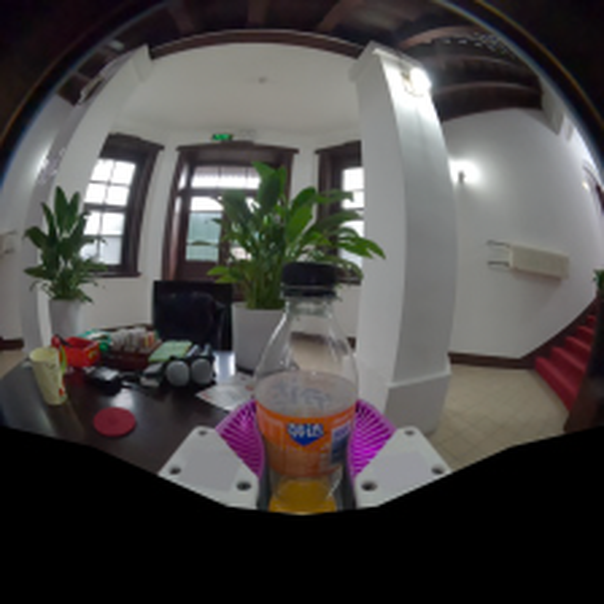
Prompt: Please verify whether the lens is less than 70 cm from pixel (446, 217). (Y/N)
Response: N

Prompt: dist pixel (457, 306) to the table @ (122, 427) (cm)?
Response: Around 312 cm.

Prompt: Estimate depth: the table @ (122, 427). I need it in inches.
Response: The table @ (122, 427) sits about 9 in away.

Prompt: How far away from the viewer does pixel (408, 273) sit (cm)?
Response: I'd say 104 cm.

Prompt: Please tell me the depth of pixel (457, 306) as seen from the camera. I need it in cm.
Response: The camera is 246 cm from pixel (457, 306).

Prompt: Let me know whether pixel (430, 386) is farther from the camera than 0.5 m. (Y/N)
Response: Y

